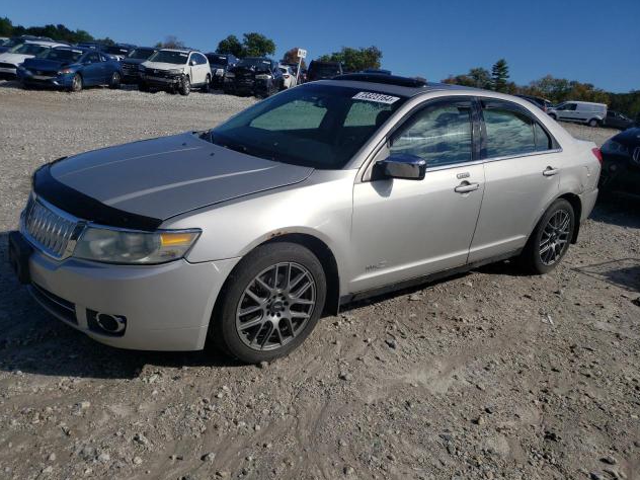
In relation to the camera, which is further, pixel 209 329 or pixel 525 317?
pixel 525 317

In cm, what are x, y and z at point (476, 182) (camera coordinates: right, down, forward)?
(117, -43, 447)

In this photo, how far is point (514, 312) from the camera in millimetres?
4796

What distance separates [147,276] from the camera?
299 cm

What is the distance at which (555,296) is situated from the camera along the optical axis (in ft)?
17.1

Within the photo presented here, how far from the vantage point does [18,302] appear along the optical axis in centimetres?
400

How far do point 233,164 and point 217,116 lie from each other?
1417cm

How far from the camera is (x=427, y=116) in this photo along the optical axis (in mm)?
4294

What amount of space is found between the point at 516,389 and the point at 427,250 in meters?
1.14

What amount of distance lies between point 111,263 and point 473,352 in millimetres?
2425

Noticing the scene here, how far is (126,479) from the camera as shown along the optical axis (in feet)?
8.40

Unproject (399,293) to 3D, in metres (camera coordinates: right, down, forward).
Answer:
(0.65, 0.44, 4.89)

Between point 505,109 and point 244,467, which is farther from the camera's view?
point 505,109

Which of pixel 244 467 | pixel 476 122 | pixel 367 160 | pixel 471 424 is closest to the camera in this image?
pixel 244 467

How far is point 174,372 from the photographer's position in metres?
3.41

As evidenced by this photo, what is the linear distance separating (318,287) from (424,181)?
3.67 feet

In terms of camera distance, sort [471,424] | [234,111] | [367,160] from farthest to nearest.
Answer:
[234,111]
[367,160]
[471,424]

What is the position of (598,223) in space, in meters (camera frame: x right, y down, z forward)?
(3.77, -0.23, 8.08)

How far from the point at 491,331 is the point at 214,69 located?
2671cm

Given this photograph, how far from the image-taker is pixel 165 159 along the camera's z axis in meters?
3.86

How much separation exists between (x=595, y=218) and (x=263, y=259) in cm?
658

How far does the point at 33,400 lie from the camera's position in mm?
3018

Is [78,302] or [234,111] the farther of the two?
[234,111]
